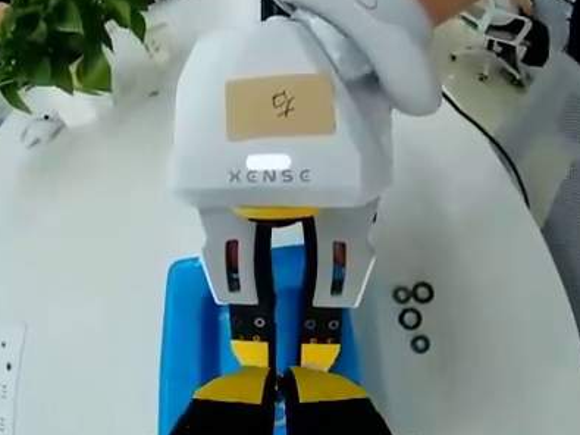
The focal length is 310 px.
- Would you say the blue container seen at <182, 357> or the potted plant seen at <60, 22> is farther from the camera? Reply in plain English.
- Depth comparison of the blue container seen at <182, 357> and the potted plant seen at <60, 22>: the farther is the potted plant.
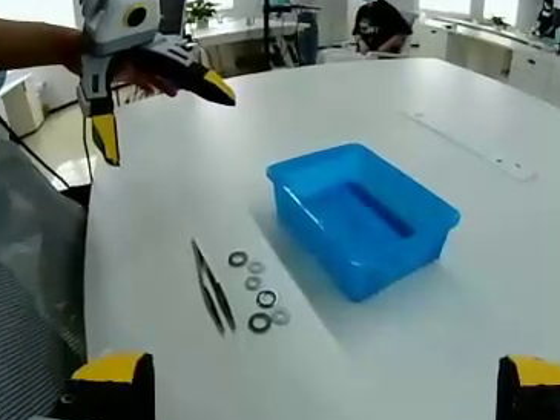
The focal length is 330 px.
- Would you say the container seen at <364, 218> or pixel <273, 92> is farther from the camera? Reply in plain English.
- Depth comparison of the container seen at <364, 218> and pixel <273, 92>: the farther is pixel <273, 92>.
